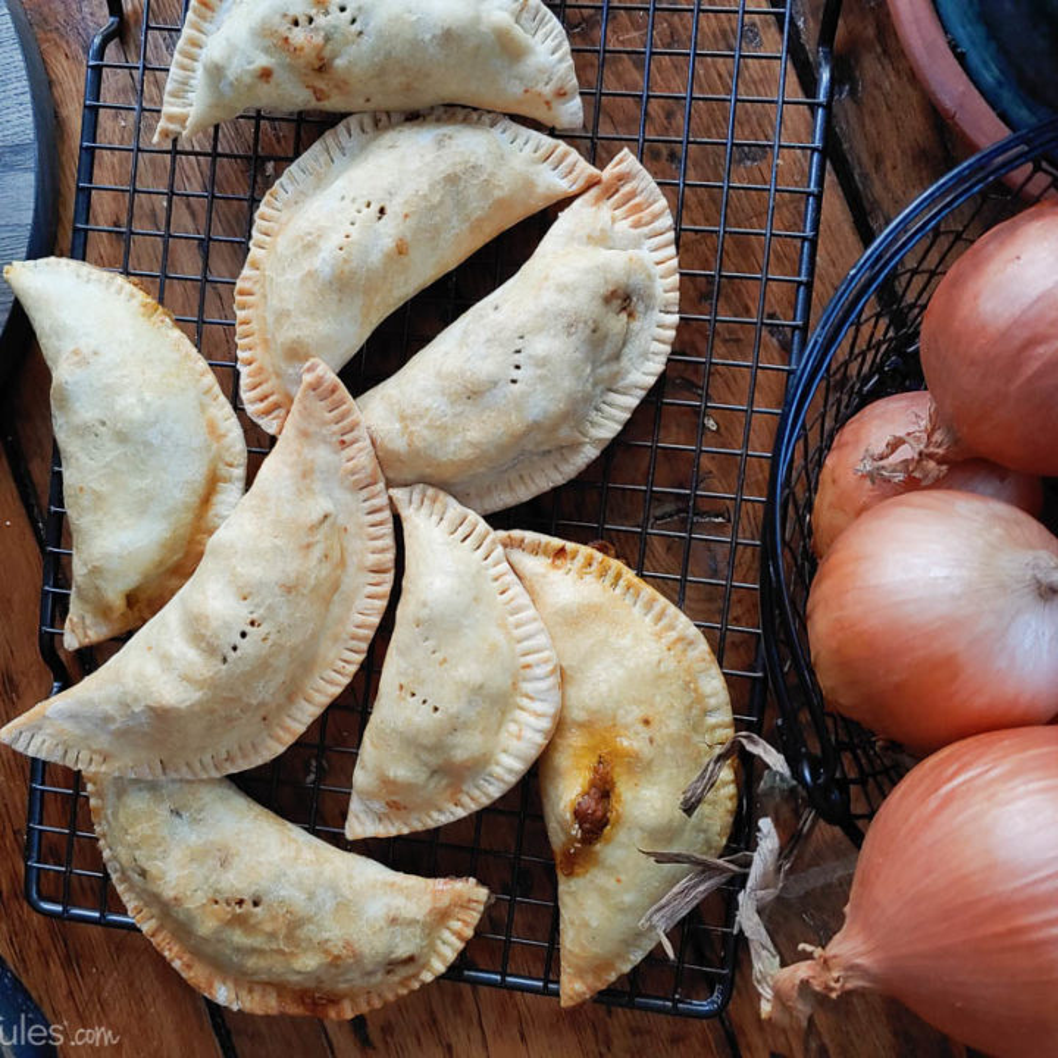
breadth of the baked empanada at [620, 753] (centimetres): 5.6
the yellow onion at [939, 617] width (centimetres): 6.9
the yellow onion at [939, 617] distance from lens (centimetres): 44.8
